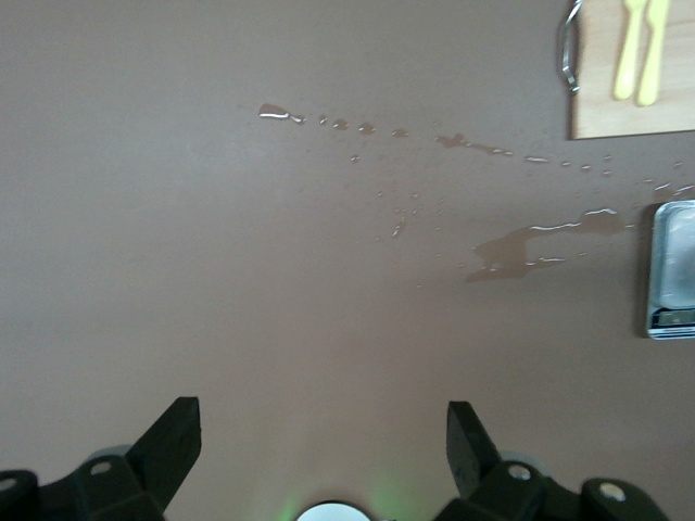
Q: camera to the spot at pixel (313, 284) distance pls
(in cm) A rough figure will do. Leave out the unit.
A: 64
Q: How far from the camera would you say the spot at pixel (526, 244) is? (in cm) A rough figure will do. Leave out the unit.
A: 61
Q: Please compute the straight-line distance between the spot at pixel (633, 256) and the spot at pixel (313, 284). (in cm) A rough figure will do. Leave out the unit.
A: 48
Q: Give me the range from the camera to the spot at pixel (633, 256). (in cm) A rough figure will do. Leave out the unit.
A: 61
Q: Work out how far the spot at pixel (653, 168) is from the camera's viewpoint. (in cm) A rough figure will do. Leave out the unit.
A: 59
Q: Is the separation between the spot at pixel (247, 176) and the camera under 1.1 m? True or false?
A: True.
